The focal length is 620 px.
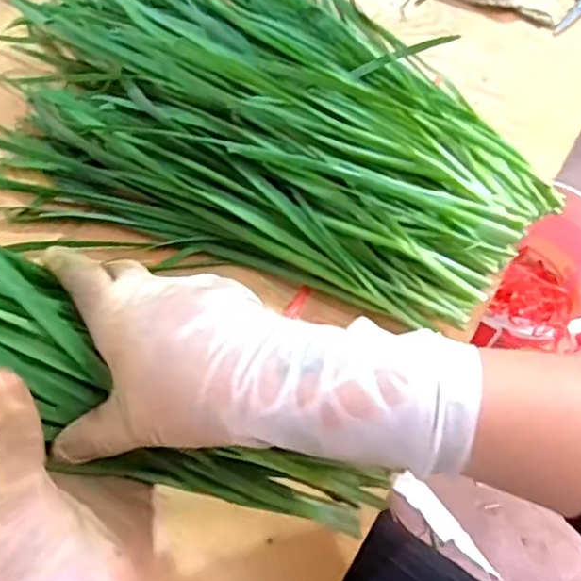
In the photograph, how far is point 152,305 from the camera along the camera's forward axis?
0.852 feet

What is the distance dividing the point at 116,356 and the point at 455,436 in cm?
13.8

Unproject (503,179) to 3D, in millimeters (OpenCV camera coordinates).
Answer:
(156, -81, 456)

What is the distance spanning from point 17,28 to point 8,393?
0.491m

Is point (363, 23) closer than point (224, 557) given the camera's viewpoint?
No

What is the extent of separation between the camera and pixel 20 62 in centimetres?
57.8

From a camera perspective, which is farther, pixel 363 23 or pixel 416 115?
pixel 363 23

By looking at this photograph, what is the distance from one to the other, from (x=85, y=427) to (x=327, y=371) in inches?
4.52

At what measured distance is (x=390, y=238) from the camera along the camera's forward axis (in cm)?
41.6

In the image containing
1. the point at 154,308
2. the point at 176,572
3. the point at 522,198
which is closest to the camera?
the point at 154,308

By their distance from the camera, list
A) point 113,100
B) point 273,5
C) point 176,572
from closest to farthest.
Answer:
point 176,572, point 113,100, point 273,5

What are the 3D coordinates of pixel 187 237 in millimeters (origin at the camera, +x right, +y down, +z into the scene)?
(-80, -41, 480)

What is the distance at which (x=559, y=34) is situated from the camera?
575 mm

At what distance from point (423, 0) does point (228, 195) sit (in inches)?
12.41

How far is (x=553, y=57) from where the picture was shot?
569mm

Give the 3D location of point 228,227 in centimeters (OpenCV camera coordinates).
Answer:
(-4.6, -4.6, 45.4)

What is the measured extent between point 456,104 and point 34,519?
1.357 ft

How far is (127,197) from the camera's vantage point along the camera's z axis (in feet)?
1.603

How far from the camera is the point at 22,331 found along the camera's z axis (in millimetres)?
272

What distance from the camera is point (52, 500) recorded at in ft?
0.818

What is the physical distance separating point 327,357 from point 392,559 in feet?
0.826

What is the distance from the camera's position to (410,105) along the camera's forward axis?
1.538 ft

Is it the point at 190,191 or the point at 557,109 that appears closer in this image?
the point at 190,191
